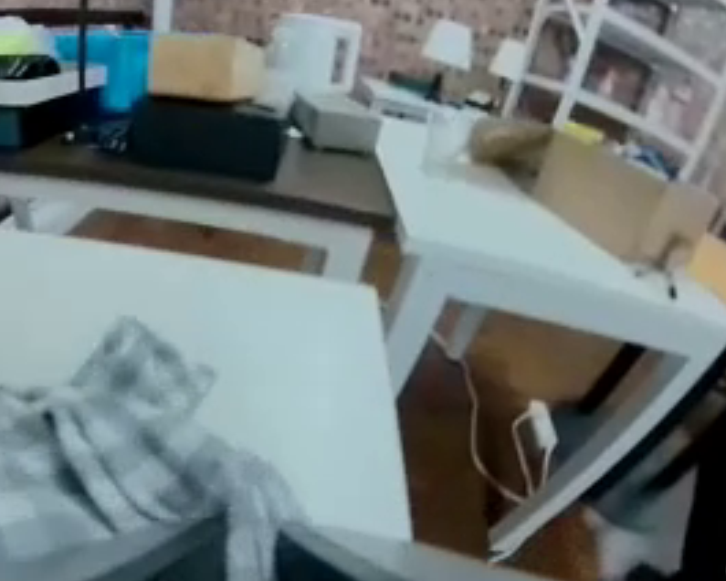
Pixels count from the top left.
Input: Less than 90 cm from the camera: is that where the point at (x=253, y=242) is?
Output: nope
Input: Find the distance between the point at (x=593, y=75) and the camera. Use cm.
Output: 223.2 cm.
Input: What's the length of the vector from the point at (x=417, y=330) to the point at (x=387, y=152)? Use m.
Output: approx 0.380 m
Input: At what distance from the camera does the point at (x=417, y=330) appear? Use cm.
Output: The point at (x=417, y=330) sits about 53.7 cm away.
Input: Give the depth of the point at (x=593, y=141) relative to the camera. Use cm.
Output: Around 65.5 cm.
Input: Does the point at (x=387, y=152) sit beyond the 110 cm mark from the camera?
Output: nope
